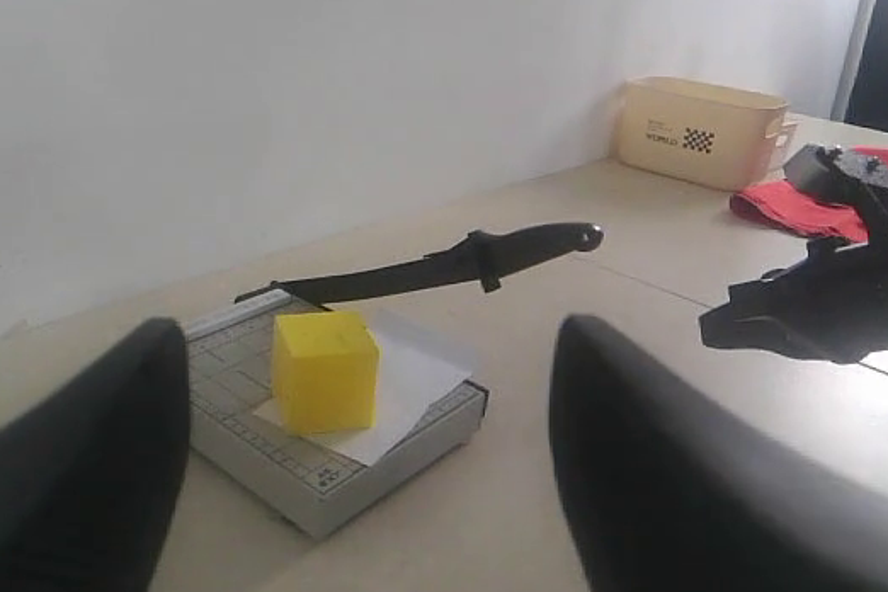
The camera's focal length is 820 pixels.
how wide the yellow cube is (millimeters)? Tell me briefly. The estimated width of the yellow cube is 74 millimeters.
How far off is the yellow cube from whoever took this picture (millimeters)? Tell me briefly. Along the camera's viewing axis, the yellow cube is 547 millimeters out.
